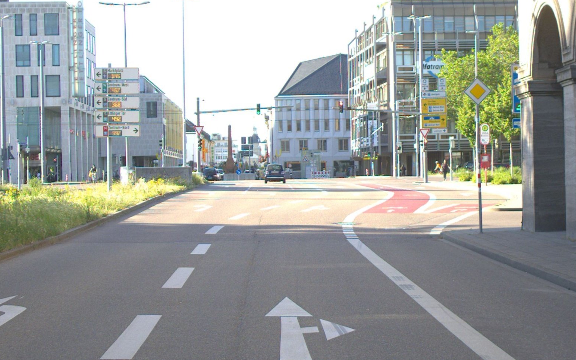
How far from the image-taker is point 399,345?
36.3 ft

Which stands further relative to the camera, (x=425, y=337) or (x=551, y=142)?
(x=551, y=142)

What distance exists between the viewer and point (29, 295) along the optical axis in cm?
1481

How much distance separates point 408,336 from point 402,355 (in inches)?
53.6

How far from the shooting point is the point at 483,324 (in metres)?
12.4

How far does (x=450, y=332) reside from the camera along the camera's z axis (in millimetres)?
11845

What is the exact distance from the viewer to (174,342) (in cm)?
1107

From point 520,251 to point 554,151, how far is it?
5.45m

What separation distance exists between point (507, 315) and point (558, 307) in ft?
3.26

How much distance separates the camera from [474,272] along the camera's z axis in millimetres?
18602

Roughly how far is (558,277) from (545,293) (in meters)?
1.83

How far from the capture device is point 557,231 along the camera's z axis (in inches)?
1018

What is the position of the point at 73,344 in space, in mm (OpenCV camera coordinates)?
(-1836, 1400, 10906)

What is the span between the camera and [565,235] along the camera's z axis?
24.2 metres

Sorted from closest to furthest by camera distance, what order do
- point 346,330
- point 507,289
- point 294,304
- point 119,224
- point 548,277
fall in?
point 346,330, point 294,304, point 507,289, point 548,277, point 119,224

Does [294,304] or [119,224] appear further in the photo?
[119,224]

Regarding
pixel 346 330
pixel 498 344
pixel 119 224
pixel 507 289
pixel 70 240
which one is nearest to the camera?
pixel 498 344

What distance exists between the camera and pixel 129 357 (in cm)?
1020

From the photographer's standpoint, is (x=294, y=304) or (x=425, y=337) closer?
(x=425, y=337)

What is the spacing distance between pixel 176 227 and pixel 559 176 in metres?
9.16

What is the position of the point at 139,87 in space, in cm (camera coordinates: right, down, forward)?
(-600, -371, 5137)

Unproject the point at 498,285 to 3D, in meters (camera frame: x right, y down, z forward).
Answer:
(2.74, 1.36, 16.56)

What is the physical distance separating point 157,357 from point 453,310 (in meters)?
4.53
